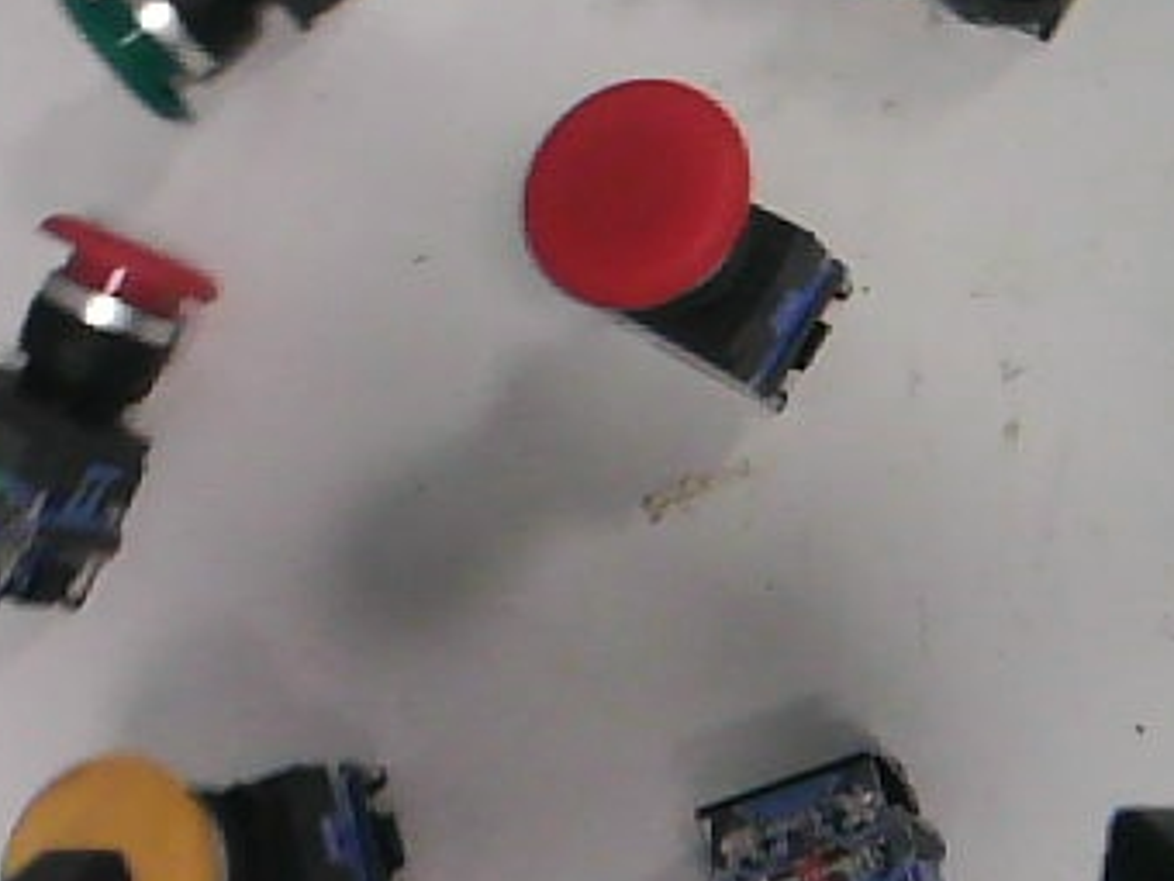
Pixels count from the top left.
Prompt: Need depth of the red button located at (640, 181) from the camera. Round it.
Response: 27 centimetres.

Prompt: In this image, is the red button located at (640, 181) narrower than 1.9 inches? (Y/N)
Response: Y.

